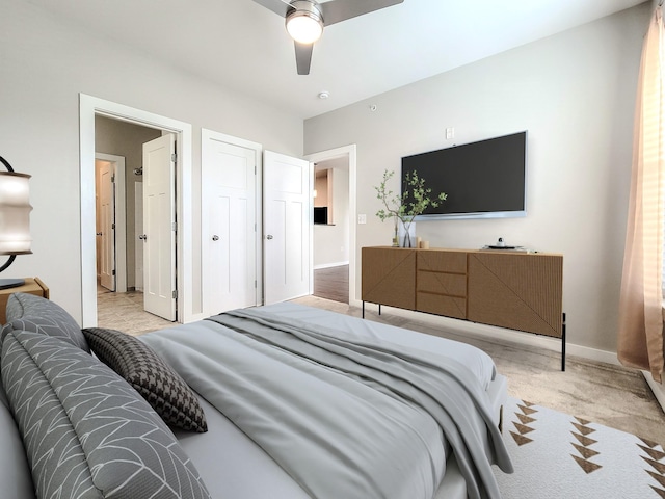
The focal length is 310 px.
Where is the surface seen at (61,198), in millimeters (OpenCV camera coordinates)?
(-2160, -410, 2482)

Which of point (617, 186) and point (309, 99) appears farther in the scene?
point (309, 99)

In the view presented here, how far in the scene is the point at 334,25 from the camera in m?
2.46

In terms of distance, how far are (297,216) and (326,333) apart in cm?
323

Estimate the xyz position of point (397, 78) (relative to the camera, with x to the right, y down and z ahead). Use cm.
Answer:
(70, -185, 336)

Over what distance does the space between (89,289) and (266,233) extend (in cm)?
191

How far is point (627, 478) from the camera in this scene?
128cm

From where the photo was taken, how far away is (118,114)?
2.79m

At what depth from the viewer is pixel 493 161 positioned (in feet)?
9.48

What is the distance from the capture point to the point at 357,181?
4012 millimetres

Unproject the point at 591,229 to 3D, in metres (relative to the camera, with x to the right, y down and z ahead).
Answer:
(2.07, -0.16, 2.49)

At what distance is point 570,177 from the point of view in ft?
8.41

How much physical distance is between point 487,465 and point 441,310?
2.01m

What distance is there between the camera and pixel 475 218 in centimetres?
305

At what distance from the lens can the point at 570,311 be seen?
8.50 feet

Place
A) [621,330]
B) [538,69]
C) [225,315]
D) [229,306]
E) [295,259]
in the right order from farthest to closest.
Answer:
[295,259], [229,306], [538,69], [621,330], [225,315]

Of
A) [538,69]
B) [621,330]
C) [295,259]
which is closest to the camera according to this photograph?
[621,330]

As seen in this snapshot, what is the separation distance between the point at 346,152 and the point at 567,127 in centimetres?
236

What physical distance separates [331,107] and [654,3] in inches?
118

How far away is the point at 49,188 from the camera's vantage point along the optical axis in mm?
2424

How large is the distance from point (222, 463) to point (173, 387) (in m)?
0.21

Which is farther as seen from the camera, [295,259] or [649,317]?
[295,259]
